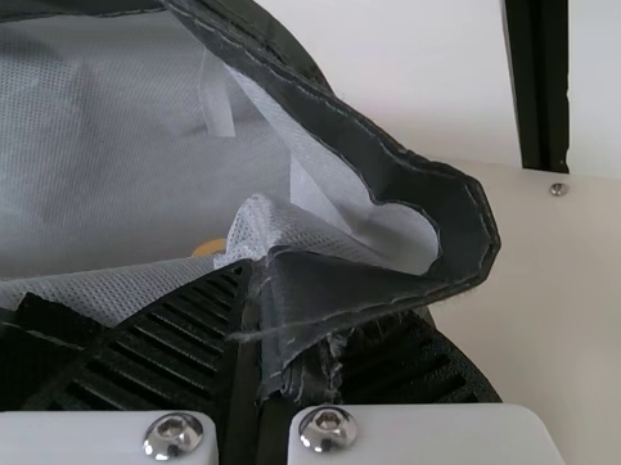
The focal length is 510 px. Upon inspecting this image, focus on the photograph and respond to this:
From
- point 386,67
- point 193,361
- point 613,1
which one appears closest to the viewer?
point 193,361

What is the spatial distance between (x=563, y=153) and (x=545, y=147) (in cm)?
1.6

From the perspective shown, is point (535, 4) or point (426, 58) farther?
point (426, 58)

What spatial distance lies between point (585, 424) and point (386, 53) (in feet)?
1.043

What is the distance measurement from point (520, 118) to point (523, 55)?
0.205 feet

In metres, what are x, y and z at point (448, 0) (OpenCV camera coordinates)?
(0.097, -0.163, 0.356)

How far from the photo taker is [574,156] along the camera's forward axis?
0.417 metres

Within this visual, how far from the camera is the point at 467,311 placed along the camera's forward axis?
1.320ft

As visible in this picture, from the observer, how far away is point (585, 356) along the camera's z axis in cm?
34.8

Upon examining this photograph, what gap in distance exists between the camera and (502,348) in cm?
37.4

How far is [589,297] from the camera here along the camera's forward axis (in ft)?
1.213

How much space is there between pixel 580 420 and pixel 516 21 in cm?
27.1

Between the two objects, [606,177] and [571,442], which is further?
[606,177]

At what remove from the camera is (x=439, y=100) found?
1.451 feet

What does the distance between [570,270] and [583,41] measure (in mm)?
167

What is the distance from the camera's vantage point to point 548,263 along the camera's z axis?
1.305 feet

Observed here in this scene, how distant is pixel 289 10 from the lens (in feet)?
1.449

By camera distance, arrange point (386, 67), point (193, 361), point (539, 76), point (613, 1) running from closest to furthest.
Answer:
point (193, 361), point (613, 1), point (539, 76), point (386, 67)

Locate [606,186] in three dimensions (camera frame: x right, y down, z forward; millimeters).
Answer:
(246, -38, 414)

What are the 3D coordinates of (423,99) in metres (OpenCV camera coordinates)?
(0.101, -0.118, 0.451)

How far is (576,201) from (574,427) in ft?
0.611

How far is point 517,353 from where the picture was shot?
36.8 centimetres
